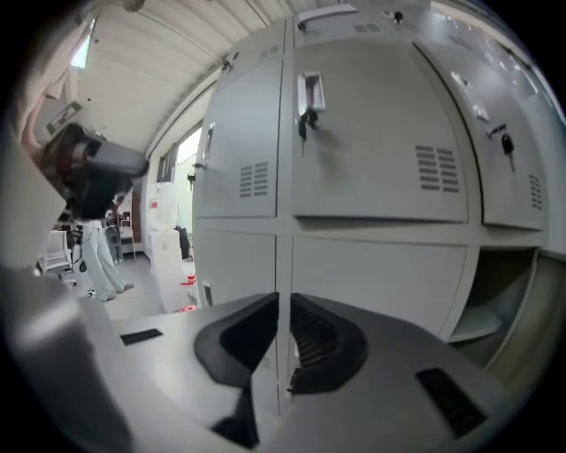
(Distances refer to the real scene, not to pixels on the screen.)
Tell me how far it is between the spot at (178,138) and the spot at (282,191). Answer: 315.8 cm
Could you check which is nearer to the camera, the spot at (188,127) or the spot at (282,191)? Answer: The spot at (282,191)
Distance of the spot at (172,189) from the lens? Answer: 109.0 cm
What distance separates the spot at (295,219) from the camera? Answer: 19.9 cm
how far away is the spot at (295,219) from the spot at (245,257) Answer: 12.7 cm
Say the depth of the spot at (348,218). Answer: 16.2 cm
